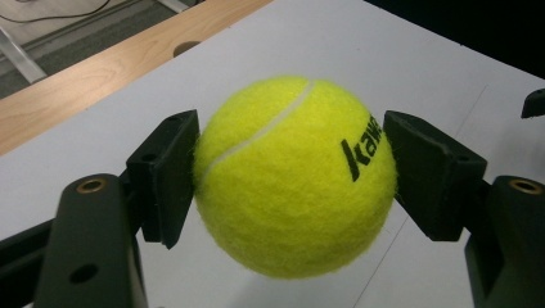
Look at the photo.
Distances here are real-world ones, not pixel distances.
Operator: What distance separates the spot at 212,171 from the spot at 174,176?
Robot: 1.2cm
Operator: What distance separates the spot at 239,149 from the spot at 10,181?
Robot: 25.8cm
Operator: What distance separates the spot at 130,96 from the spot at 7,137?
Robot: 12.9cm
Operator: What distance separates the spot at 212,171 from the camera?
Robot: 8.8cm
